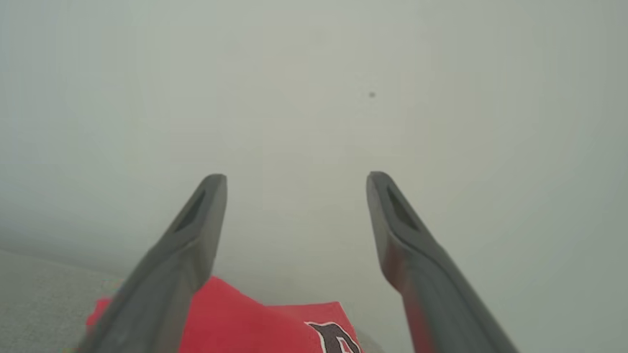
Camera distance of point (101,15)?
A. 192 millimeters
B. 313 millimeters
B
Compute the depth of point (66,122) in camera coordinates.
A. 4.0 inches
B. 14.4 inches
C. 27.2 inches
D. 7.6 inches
B
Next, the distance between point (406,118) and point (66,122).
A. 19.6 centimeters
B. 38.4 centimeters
B
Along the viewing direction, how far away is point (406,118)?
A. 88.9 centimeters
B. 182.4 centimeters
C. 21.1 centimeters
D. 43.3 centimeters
D
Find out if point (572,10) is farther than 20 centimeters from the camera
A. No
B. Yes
B
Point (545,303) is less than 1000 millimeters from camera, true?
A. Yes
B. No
A
